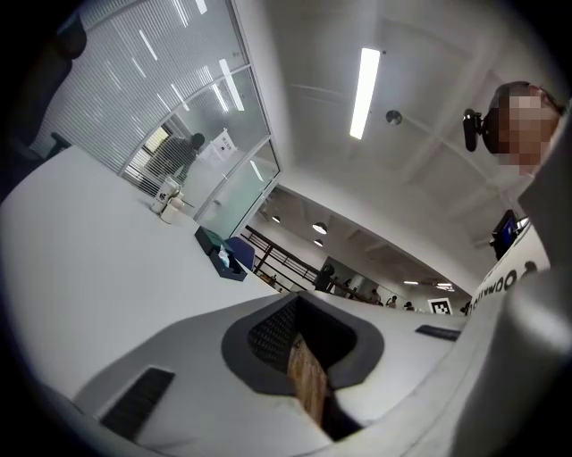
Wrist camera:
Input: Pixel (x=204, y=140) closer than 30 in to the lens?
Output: no
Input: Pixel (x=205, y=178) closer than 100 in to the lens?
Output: yes
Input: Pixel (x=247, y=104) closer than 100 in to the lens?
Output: yes
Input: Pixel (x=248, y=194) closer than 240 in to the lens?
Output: yes
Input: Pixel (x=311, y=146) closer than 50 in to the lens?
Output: no
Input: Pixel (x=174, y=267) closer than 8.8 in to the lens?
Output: no
